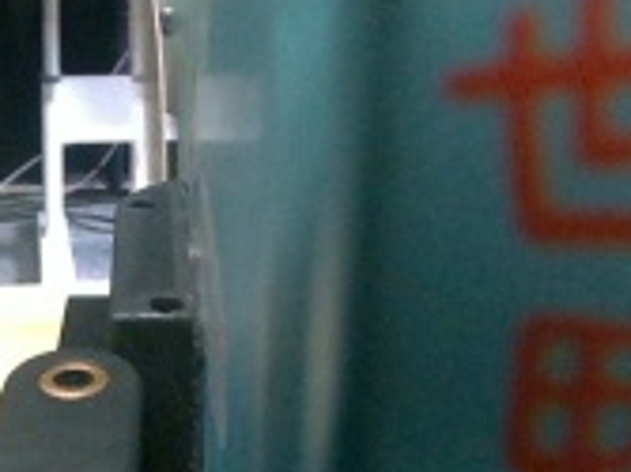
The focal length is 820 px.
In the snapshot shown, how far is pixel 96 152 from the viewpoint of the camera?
6.672ft

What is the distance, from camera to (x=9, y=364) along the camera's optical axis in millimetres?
328

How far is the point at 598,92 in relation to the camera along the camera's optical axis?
4.3 centimetres

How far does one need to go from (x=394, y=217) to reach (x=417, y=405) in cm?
1.1

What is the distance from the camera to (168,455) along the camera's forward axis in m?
0.095

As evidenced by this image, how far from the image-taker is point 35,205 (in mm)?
1907

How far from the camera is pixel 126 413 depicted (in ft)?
0.249

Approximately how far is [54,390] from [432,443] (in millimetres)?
43

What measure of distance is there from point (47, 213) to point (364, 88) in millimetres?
1801

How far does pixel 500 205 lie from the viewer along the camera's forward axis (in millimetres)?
44

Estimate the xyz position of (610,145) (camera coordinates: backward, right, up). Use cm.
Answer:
(-4.4, 1.4, 0.4)

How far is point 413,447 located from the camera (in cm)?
4.8

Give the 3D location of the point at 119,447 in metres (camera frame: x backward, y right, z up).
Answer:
(-0.071, -0.017, -0.019)

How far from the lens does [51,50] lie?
158.1cm

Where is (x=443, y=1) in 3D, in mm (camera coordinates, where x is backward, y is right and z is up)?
(-41, 6, 11)
